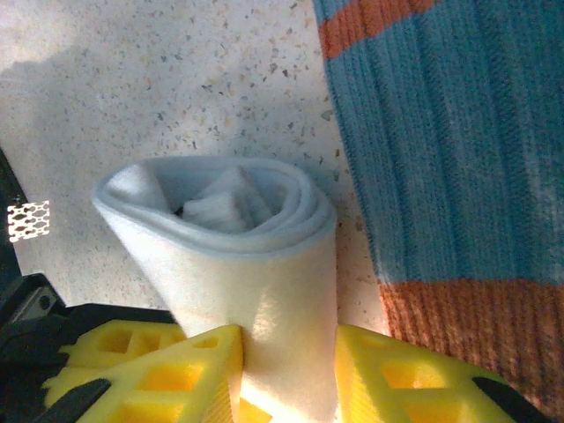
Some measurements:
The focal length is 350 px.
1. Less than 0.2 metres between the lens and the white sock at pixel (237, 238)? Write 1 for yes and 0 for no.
1
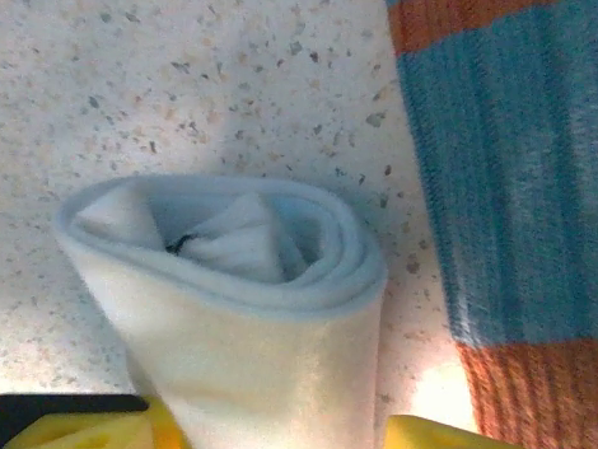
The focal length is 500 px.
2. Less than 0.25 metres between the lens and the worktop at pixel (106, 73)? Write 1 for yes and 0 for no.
1
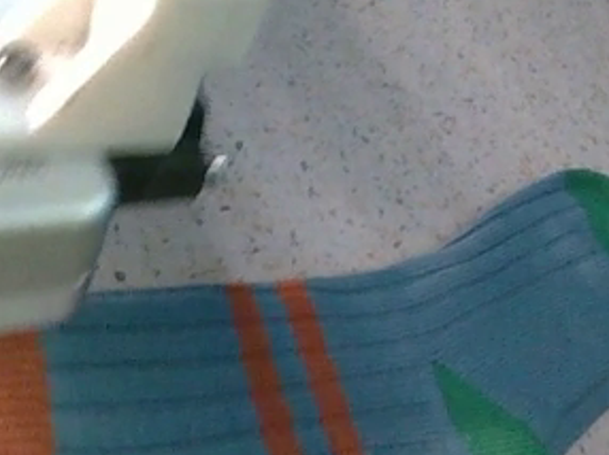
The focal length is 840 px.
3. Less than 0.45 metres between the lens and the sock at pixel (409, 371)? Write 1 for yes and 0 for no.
1
